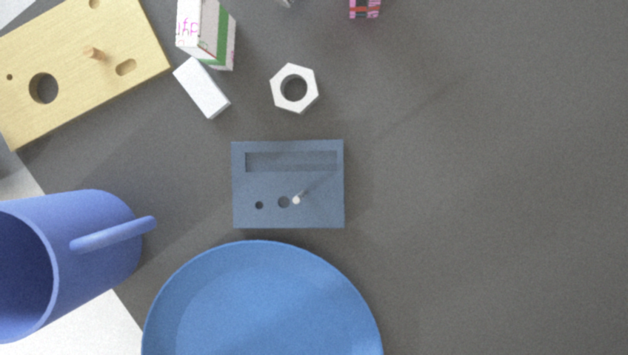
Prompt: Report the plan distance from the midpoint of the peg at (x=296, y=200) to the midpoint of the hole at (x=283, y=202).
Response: ~1.8 cm

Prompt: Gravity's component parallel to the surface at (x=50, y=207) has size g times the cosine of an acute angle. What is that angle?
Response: ~0 degrees

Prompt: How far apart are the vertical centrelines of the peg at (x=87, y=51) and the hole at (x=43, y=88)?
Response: ~5.4 cm

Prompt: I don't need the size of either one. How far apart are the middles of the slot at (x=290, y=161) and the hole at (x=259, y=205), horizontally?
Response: ~4.1 cm

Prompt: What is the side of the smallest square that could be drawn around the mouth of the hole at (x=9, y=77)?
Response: ~0.5 cm

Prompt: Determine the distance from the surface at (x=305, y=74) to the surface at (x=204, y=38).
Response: ~7.6 cm

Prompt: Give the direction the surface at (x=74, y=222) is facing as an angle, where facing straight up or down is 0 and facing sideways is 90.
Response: ~90 degrees

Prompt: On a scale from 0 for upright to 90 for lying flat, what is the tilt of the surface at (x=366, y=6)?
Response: ~0 degrees

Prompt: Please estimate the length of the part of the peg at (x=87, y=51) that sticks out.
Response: ~1.6 cm

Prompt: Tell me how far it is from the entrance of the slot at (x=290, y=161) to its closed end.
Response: ~0.4 cm

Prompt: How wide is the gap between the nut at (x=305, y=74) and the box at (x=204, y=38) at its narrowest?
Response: ~3.4 cm

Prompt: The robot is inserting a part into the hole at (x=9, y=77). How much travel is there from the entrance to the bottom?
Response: ~0.5 cm

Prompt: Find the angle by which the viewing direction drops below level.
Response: ~84 degrees

